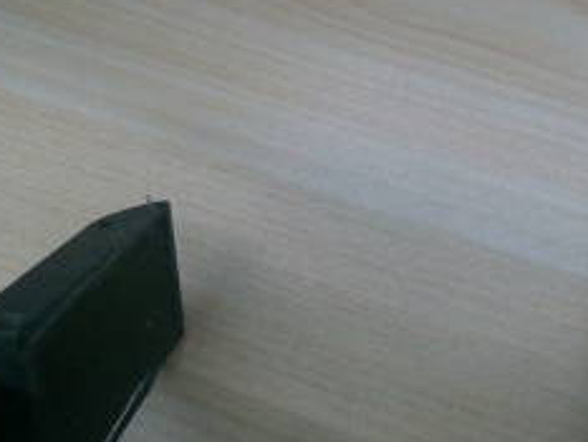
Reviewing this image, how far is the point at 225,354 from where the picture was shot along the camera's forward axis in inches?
3.96

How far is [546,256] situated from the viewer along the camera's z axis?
99mm

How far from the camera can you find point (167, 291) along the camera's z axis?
8.3 cm

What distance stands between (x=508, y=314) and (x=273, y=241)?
0.046 metres

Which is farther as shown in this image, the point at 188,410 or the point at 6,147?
the point at 6,147

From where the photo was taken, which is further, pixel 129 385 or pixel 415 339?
pixel 415 339

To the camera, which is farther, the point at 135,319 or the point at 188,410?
the point at 188,410

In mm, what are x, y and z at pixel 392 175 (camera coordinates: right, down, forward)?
(20, -9, 110)

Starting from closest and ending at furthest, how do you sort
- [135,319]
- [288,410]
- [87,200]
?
[135,319] → [288,410] → [87,200]

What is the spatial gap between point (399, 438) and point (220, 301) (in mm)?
40

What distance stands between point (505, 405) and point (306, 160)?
6.0cm

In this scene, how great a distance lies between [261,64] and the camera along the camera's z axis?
0.417 ft

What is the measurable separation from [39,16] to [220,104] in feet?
0.182

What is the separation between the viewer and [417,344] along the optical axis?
9.6cm

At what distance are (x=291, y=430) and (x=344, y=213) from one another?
0.132 feet

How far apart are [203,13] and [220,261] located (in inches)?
2.57

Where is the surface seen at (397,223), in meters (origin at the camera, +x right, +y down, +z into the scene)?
(0.020, 0.001, 0.106)

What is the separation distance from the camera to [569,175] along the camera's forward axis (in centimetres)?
10.5

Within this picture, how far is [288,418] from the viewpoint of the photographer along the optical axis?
0.094m

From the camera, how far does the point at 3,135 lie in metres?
0.128

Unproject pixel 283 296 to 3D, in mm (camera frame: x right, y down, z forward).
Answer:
(-1, 14, 103)

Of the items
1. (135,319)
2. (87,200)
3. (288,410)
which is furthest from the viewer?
(87,200)

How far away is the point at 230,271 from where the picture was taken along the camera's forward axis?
0.351 ft
